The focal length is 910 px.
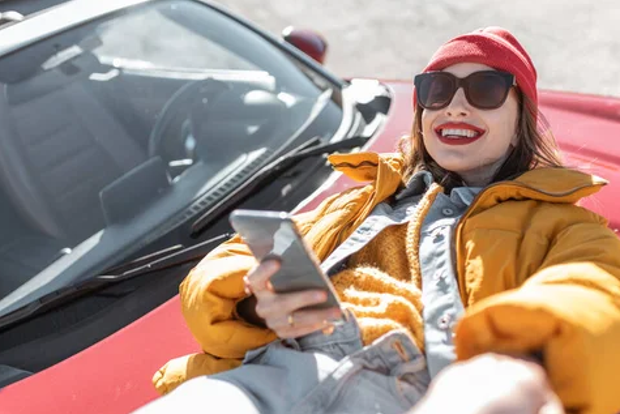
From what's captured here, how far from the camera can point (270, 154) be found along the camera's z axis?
9.53 ft

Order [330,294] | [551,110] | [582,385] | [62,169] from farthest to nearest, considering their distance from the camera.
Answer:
1. [551,110]
2. [62,169]
3. [330,294]
4. [582,385]

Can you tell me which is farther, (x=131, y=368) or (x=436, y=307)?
(x=131, y=368)

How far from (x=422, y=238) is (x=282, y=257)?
46 cm

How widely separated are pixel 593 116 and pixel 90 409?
2082 millimetres

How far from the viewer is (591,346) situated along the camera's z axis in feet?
4.73

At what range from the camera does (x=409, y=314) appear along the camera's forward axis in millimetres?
1880

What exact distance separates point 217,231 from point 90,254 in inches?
13.8

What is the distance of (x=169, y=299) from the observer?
2.41m

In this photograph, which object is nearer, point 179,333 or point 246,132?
point 179,333

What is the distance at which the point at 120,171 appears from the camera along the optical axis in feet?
9.17

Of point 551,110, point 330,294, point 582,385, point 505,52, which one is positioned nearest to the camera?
point 582,385

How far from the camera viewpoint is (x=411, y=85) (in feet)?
11.8

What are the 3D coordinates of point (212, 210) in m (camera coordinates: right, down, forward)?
(-0.28, 0.01, 2.60)

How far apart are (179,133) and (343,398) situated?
148 cm

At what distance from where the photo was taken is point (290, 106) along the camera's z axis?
10.4 ft

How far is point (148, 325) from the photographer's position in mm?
2336

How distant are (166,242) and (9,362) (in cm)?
53

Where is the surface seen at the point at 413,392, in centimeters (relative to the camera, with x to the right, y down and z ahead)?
(20, 36, 177)

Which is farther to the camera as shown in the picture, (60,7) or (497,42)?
(60,7)

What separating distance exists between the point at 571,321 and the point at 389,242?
0.72 m

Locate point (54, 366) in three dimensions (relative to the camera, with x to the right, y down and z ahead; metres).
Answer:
(-0.62, 0.39, 2.24)

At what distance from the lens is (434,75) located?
7.04 feet
